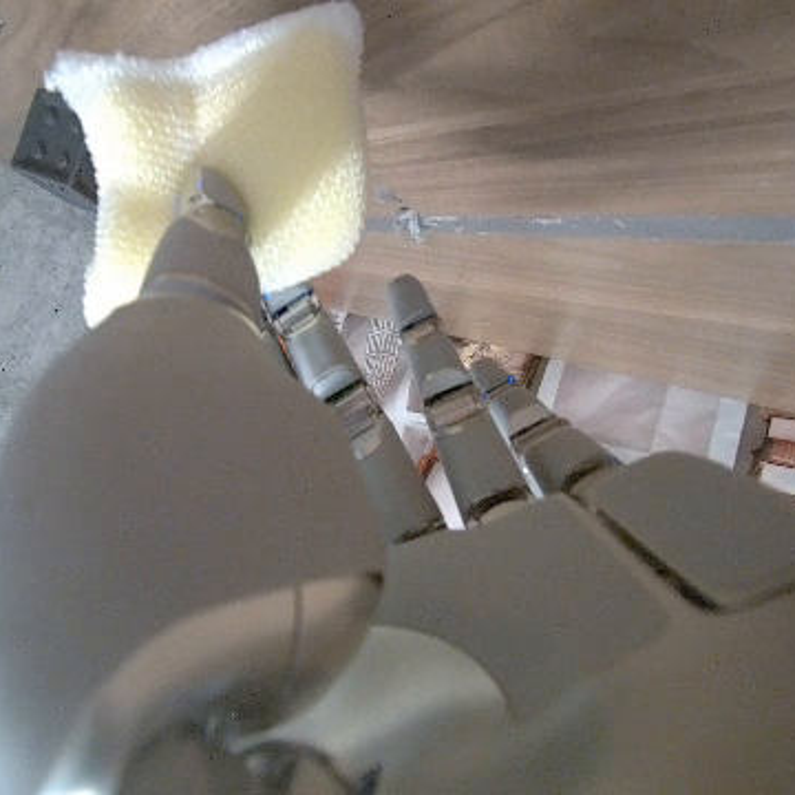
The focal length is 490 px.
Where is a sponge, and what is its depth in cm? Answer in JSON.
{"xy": [230, 144], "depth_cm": 12.3}
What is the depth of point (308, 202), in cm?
13.1
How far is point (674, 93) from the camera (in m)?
0.138
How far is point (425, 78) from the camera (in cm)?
17.3
